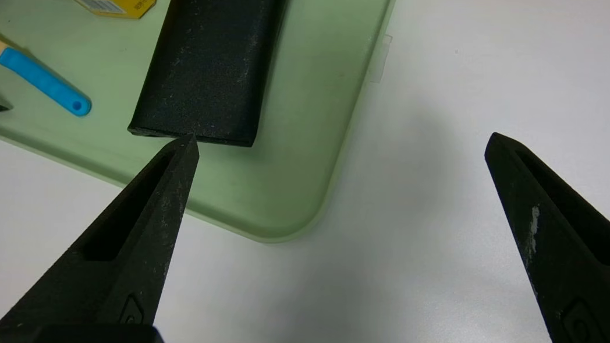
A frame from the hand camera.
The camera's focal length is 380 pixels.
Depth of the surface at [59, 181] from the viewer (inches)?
roughly 10 inches
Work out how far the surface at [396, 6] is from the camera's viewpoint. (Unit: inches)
roughly 9 inches
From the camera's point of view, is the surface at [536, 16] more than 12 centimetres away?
yep
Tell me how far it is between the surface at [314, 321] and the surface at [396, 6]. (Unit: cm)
roughly 19 centimetres
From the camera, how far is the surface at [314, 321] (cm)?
roughly 21 centimetres
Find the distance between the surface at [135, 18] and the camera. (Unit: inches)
roughly 11 inches
